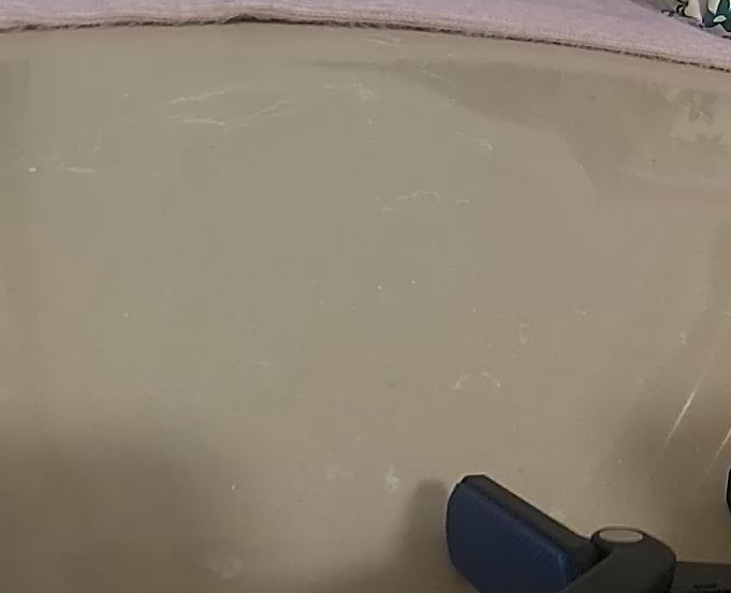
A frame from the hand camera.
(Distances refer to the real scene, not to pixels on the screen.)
Question: dist pixel (610, 560) to pixel (559, 159)?
Answer: 23.4 centimeters

Question: How far away does pixel (494, 36) sit from the point where this was shot?
Answer: 40.5 centimeters

Question: Compute the depth of pixel (34, 488) in camera coordinates.
Answer: 15.3 centimeters

Question: what is distance between pixel (16, 123) and pixel (474, 143)
Answer: 17.5 centimeters

Question: Could you work out the distance between pixel (34, 488) and pixel (494, 36)?
Answer: 33.8 centimeters

Question: Find the distance between pixel (474, 143) and the camera.
Answer: 30.3 centimeters

Question: Along the viewing direction, how far away is pixel (559, 159)?
Answer: 30.5 centimeters

Question: Say which is nearer to the lens: pixel (610, 560) or pixel (16, 123).
Answer: pixel (610, 560)

